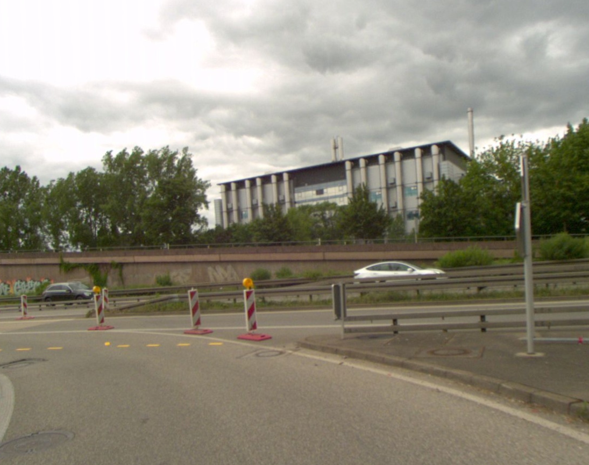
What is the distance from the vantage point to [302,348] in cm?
1031

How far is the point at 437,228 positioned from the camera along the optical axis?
54.5 m

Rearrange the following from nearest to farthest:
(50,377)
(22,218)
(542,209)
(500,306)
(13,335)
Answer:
(50,377), (500,306), (13,335), (542,209), (22,218)

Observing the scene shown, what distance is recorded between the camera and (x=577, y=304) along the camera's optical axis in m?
14.3

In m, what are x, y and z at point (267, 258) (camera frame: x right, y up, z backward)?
(-2.55, -2.41, -43.26)

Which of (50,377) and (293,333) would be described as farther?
(293,333)

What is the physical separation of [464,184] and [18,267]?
4999 cm

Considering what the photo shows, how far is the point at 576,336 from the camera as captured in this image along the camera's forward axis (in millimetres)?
9937

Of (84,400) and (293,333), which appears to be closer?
(84,400)

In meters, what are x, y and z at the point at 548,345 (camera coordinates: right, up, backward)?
(4.45, -2.01, -8.57)

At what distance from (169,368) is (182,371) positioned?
0.48m

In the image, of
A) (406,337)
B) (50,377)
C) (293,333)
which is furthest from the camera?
(293,333)

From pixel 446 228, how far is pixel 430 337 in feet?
132

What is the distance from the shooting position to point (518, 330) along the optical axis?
10.1m

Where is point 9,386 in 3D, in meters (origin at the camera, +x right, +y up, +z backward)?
(-5.62, -3.02, -9.13)

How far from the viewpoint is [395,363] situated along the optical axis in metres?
7.81

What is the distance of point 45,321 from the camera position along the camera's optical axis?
22.7 metres

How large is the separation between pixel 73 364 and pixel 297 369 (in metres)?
6.05

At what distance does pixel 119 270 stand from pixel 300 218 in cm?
2445

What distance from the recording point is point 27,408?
7.23 m

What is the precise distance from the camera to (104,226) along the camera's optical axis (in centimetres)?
7806

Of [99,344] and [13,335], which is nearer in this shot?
[99,344]

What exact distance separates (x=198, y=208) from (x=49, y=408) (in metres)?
54.9
